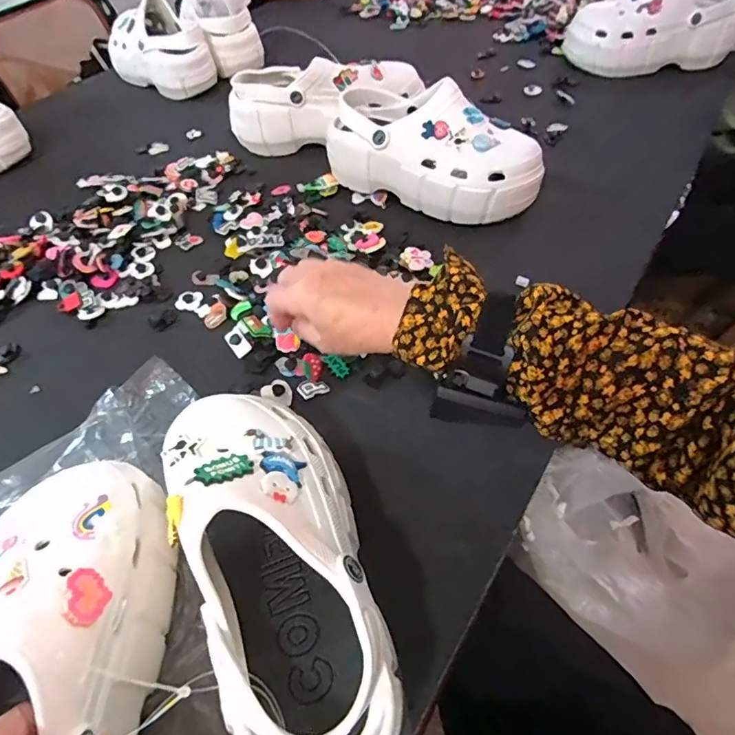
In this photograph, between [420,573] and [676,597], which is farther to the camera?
[676,597]

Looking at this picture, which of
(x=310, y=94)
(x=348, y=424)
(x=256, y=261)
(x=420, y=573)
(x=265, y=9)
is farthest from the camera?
(x=265, y=9)

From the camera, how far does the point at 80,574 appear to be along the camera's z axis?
9.95 inches

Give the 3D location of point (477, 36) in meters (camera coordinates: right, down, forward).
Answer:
(0.218, -0.655, 0.966)

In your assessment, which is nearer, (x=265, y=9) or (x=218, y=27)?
(x=218, y=27)

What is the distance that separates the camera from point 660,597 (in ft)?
2.49

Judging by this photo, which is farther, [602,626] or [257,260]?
[602,626]

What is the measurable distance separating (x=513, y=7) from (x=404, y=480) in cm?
108.2

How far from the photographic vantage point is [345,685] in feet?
0.83

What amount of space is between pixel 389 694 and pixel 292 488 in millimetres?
116

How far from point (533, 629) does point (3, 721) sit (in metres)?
0.53

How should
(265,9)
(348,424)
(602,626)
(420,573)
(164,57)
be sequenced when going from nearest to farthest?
(420,573) < (348,424) < (602,626) < (164,57) < (265,9)

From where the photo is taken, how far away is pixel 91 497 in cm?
28.9

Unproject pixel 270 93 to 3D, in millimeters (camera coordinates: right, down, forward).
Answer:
(-125, -355, 634)

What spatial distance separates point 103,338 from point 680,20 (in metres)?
0.95

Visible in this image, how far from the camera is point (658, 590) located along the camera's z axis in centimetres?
76.9

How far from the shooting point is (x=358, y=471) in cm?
39.0

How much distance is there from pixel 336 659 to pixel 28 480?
29.2 cm

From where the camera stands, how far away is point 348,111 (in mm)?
570

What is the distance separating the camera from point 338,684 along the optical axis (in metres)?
0.25

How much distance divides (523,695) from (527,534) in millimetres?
285

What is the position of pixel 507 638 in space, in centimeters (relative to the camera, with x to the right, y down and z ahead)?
(16.6, 32.1, 58.1)

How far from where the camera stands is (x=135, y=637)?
281mm
